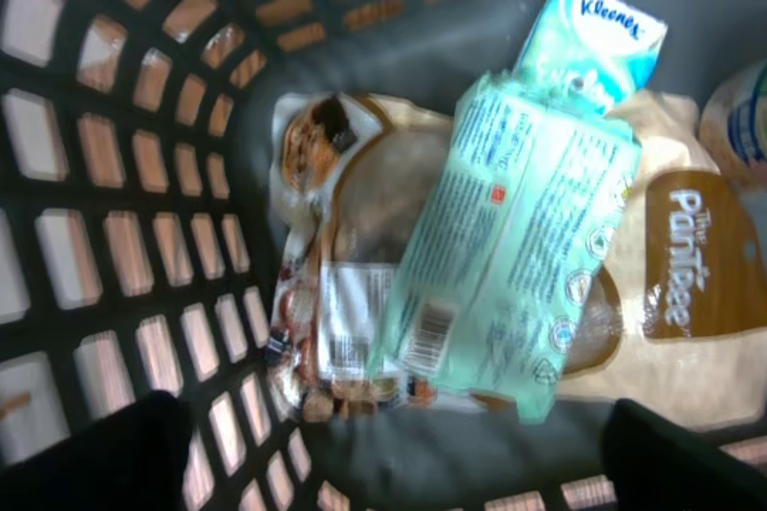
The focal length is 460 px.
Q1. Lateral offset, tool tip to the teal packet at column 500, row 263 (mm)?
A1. That's 39 millimeters to the right.

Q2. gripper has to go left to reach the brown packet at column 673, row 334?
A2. No.

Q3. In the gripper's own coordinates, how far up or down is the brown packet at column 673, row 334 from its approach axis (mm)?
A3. Shift 38 millimeters down.

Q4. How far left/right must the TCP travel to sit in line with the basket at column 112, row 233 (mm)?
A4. Something like 85 millimeters to the left.

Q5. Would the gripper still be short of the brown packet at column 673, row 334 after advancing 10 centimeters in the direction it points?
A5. No.

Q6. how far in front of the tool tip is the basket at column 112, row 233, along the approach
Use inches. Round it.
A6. About 2 inches.

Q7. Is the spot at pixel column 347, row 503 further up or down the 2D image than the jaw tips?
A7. The spot at pixel column 347, row 503 is further down in the 2D image.

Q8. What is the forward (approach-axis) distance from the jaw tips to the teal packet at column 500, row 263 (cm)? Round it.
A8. I'd say 8 centimeters.

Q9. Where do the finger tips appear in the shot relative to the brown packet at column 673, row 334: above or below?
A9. The finger tips appear below the brown packet at column 673, row 334 in the shot.

